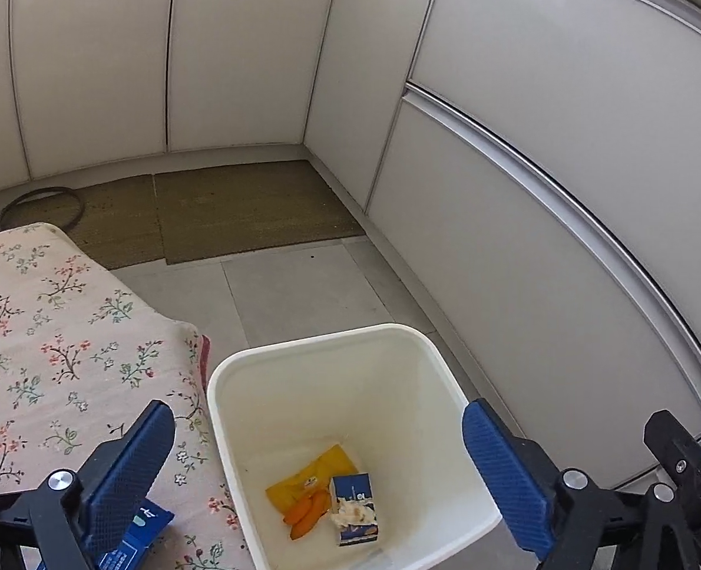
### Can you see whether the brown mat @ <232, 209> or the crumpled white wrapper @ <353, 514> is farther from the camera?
brown mat

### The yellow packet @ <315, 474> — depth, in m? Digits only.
0.476

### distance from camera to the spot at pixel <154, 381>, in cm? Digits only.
26.6

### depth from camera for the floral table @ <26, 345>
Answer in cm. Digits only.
24.2

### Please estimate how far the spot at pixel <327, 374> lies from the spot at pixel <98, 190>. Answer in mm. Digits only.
899

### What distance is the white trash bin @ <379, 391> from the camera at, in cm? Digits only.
42.3

